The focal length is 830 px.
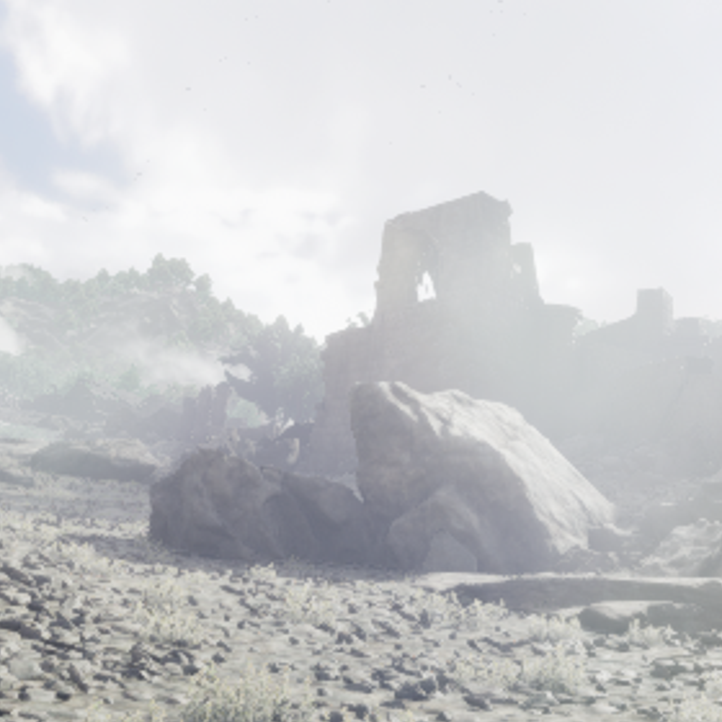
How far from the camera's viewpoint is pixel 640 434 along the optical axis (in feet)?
84.8

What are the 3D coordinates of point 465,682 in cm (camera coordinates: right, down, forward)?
(64, 186, 502)

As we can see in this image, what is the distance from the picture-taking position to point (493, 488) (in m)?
14.7

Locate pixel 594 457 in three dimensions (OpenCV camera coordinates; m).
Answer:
(7.47, 2.98, 25.93)

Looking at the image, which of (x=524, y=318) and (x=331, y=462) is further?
(x=331, y=462)

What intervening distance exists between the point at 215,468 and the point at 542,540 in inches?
229

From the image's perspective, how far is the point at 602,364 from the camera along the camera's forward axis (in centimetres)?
3483

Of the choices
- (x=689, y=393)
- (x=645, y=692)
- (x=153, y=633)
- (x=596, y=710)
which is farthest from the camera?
(x=689, y=393)

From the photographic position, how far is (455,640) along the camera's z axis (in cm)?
728

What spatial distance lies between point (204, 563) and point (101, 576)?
3.64 metres

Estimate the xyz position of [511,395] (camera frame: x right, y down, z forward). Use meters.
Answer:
(6.21, 1.32, 33.07)

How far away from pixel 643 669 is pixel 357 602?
4236mm

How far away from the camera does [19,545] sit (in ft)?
38.2

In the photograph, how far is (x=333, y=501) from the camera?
14757mm

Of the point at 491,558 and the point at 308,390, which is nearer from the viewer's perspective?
the point at 491,558

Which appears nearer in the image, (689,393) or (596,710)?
(596,710)

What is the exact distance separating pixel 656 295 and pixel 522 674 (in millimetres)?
35633

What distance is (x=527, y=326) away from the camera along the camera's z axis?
34350 mm

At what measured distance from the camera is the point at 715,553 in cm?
1097

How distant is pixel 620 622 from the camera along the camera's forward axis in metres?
8.31

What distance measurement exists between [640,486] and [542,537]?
6.89 metres

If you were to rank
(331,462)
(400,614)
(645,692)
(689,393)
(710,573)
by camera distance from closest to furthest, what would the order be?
(645,692), (400,614), (710,573), (689,393), (331,462)

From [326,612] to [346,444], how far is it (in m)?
30.8
